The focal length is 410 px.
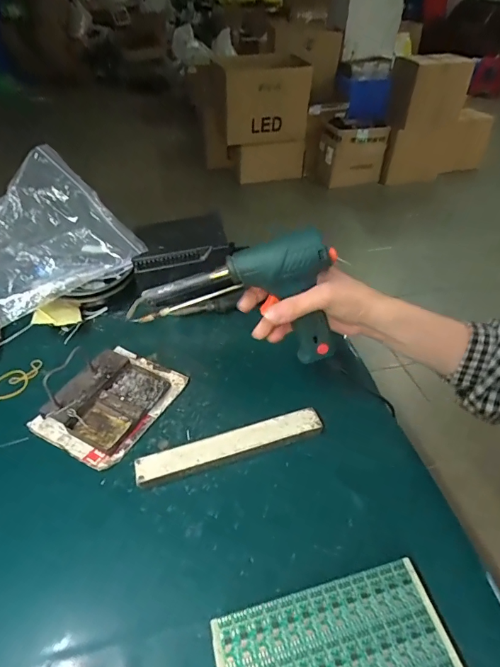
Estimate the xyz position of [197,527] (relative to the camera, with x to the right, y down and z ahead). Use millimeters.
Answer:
(-50, 183, 386)

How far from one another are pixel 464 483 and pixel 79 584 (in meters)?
1.034

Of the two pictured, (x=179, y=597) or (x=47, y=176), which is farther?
(x=47, y=176)

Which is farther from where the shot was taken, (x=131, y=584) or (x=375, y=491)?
(x=375, y=491)

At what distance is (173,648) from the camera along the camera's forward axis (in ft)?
1.051

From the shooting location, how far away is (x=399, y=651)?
0.294 meters

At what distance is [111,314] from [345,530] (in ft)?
1.405

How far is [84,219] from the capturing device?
0.571 metres

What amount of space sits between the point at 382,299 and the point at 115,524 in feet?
1.093

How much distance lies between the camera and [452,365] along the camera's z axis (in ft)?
1.334

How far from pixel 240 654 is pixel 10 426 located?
342 millimetres

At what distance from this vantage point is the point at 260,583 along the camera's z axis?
35.3cm

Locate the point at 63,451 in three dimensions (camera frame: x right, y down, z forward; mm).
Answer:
(-201, 127, 441)

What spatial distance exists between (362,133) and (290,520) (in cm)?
257.5

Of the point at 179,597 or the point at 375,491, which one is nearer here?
the point at 179,597

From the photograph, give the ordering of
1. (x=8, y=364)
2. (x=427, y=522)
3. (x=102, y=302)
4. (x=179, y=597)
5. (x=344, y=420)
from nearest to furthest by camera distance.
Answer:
(x=179, y=597) < (x=427, y=522) < (x=344, y=420) < (x=8, y=364) < (x=102, y=302)

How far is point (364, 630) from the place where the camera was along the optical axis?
11.90 inches

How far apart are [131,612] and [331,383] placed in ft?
0.988

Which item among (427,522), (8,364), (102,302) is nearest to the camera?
(427,522)

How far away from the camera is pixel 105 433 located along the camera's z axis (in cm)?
44.8

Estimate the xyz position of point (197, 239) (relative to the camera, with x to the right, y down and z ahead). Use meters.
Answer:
(-0.079, -0.141, 0.615)

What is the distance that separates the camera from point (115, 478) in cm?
42.1

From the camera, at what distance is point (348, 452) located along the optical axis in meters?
0.440
